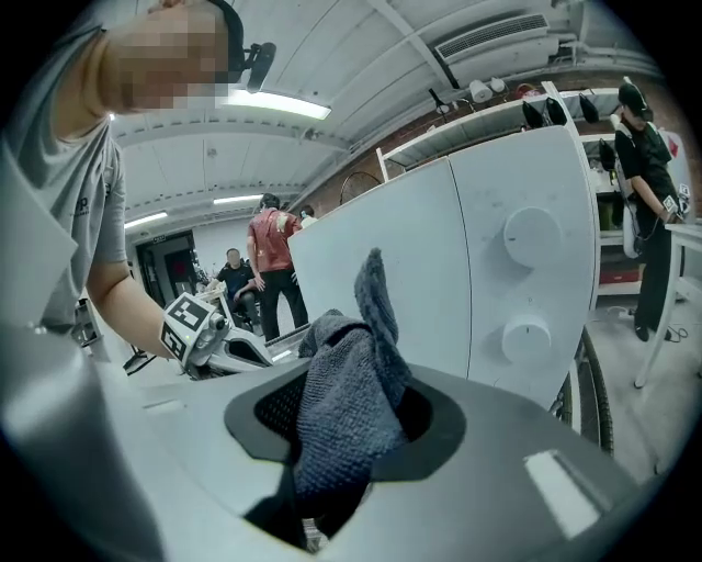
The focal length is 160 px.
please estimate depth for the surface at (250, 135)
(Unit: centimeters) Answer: 160cm
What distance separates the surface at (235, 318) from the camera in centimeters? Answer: 217cm
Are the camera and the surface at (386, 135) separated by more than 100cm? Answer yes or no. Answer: Yes
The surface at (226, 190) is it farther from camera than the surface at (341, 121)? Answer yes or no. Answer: Yes
